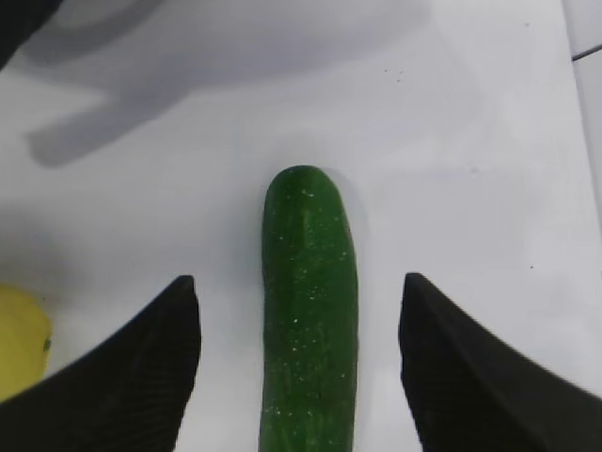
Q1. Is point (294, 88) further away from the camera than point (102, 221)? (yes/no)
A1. Yes

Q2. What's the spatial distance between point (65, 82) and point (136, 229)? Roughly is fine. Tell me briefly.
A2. Best guess: 10 cm.

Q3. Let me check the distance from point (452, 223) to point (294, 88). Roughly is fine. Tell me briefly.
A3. approx 13 cm

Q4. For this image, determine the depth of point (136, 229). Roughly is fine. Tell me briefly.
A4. It's about 25 cm away.

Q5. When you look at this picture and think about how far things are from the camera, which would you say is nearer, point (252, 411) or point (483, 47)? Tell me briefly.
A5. Going with point (252, 411).

